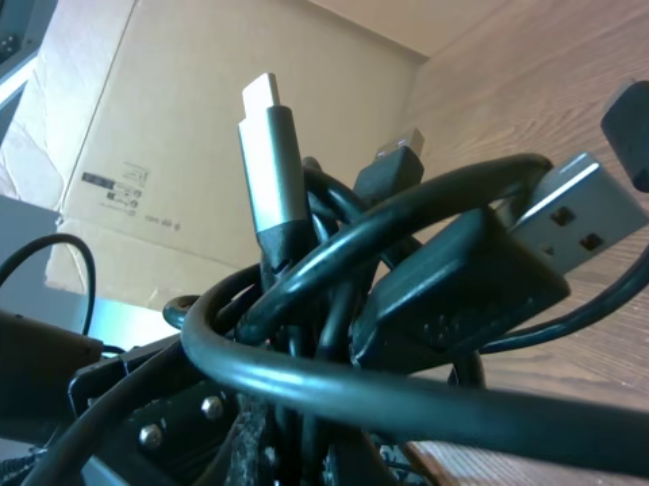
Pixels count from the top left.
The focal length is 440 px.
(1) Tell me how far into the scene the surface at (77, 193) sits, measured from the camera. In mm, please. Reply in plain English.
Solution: The range from the camera to the surface at (77, 193) is 948 millimeters.
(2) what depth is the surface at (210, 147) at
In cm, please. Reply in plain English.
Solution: The distance from the camera to the surface at (210, 147) is 100.7 centimeters.
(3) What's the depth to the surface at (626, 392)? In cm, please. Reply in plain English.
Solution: Seen from the camera, the surface at (626, 392) lies at a depth of 36.8 centimeters.
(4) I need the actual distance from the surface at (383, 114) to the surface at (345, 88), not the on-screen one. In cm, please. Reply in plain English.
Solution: The actual distance between the surface at (383, 114) and the surface at (345, 88) is close to 11.2 centimeters.
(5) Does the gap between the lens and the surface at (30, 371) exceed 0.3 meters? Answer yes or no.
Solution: no
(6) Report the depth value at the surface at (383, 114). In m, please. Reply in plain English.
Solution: The range from the camera to the surface at (383, 114) is 1.082 meters.
